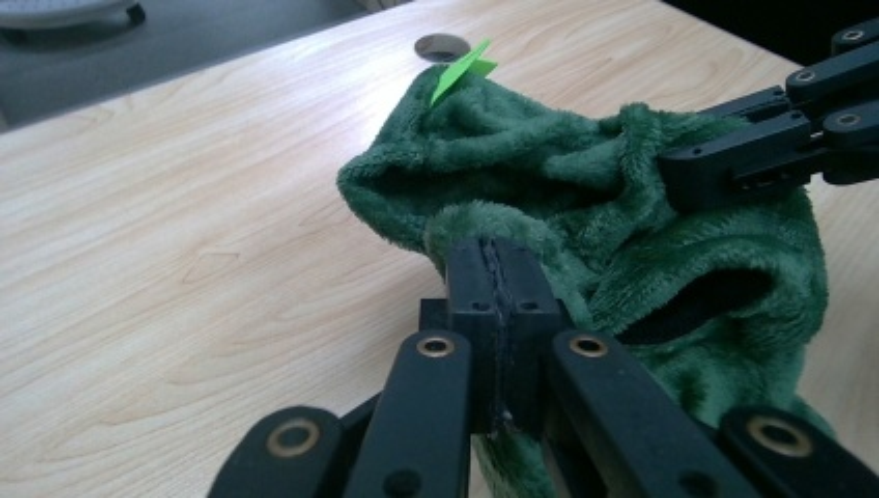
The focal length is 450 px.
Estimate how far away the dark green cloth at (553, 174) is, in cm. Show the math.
Real size: about 15.4 cm
Edges: (407, 91), (818, 326)
Apparent size = sqrt((818 - 407)^2 + (326 - 91)^2) = 473 px
Distance = focal length * real size / apparent size = 450 * 15.4 / 473 = 14.7 cm
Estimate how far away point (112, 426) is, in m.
0.20
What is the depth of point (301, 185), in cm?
28.7
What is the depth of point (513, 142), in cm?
14.6
